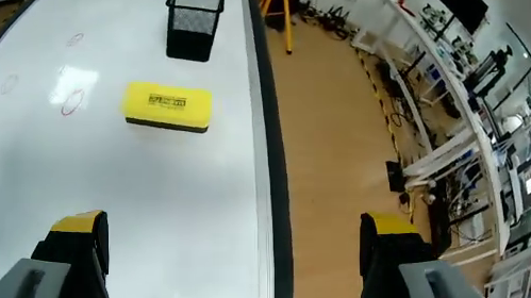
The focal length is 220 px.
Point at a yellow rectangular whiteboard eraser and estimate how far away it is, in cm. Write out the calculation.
Pixel: (156, 105)
Edges: (164, 127), (169, 86)
Apparent size = sqrt((169 - 164)**2 + (127 - 86)**2) = 41 px
Actual size ~ 5.1 cm
Depth = focal length * actual size / apparent size = 220 * 5.1 / 41 = 27.4 cm
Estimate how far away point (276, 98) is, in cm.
35.4
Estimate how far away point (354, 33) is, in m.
2.403
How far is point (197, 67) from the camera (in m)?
0.341
